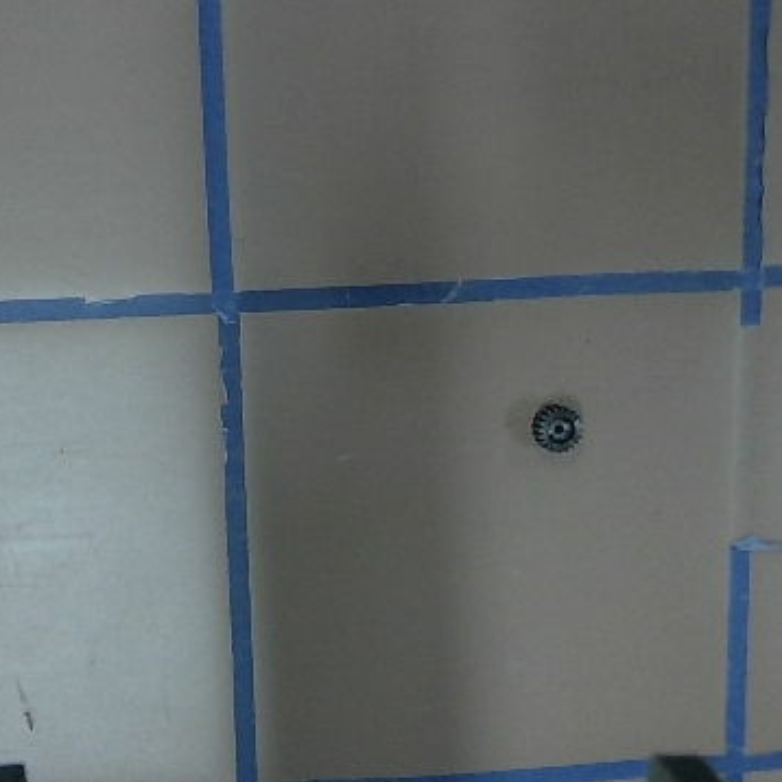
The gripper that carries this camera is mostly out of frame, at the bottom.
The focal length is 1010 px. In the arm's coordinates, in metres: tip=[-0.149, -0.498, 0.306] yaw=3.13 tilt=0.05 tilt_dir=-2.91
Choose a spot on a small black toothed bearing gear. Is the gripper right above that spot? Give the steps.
Small black toothed bearing gear: pixel (555, 422)
Spot straight below the gripper: (254, 473)
Error right in the image: about 0.139 m
Error up in the image: about 0.021 m
Image right, in the arm's axes = (cos(yaw), sin(yaw)) = (cos(3.13), sin(3.13)) = (-1.000, 0.012)
Image up, in the arm's axes = (-sin(yaw), cos(yaw)) = (-0.012, -1.000)
Move = error right * image right + error up * image up = 0.139 * (-1.000, 0.012) + 0.021 * (-0.012, -1.000) = (-0.139, -0.019) m
Goal = tip + move = (-0.149, -0.498) + (-0.139, -0.019) = (-0.288, -0.517) m
Length of the move = sqrt((-0.139)^2 + (-0.019)^2) = 0.140 m
Lined up (within 0.02 m)? 0.140 >= 0.02, so no
